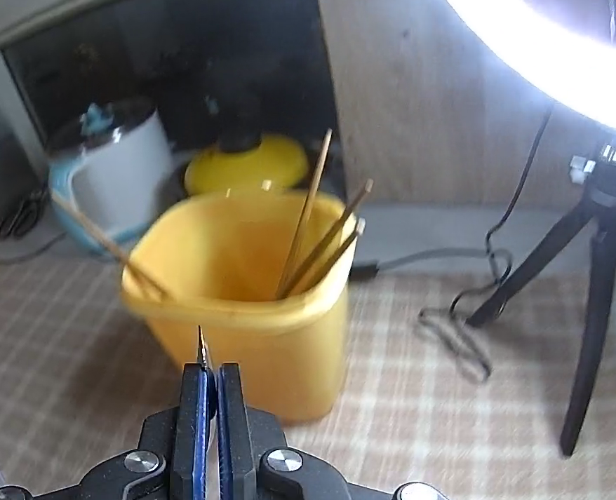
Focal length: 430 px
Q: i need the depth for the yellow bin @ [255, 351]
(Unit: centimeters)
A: around 24.5 centimeters
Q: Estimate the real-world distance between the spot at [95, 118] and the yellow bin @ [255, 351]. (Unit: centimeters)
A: around 42.4 centimeters
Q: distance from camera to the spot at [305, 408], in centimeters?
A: around 29.4 centimeters
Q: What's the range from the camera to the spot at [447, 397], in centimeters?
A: around 31.3 centimeters
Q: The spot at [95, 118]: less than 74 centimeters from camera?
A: yes
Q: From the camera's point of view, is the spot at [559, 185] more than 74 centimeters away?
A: no
